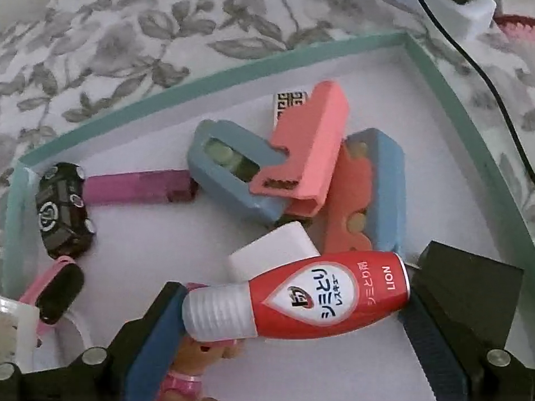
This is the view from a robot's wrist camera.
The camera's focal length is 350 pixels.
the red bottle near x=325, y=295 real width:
2.5 cm.
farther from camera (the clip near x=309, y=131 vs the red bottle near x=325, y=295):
The clip.
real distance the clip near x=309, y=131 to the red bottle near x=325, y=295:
8.3 cm.
